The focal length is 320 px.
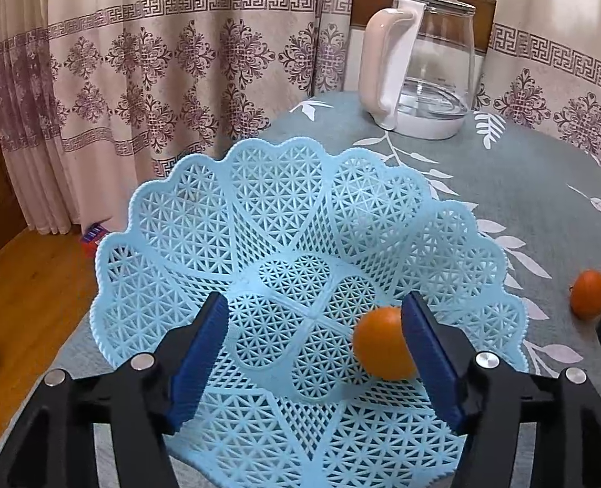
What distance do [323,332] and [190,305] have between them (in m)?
0.08

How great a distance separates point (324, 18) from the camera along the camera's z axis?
1.653ft

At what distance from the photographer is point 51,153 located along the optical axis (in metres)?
0.98

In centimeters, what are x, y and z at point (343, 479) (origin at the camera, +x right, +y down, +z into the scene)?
(1.5, 9.0, 9.8)

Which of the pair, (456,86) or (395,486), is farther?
(456,86)

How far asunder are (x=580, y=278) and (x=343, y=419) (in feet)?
0.69

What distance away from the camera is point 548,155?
373 millimetres

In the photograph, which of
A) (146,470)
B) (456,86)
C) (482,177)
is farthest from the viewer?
(456,86)

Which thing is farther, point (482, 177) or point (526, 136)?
point (526, 136)

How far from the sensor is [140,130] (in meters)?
0.84

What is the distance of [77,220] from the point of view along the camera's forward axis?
1216mm

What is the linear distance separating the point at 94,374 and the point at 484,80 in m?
0.65

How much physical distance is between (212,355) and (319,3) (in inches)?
24.38

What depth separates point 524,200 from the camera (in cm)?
29.0

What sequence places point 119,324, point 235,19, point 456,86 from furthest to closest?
point 235,19, point 456,86, point 119,324

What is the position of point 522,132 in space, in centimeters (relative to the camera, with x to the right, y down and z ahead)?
(37.4, -18.0, 42.7)

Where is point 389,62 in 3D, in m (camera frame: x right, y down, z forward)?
(0.108, -0.218, 0.337)

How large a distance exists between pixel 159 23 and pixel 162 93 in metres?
0.17

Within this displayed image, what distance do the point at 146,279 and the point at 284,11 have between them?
55.7cm

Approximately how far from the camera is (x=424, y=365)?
0.293 ft

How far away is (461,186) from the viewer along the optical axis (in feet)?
0.99

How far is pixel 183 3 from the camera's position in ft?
1.73
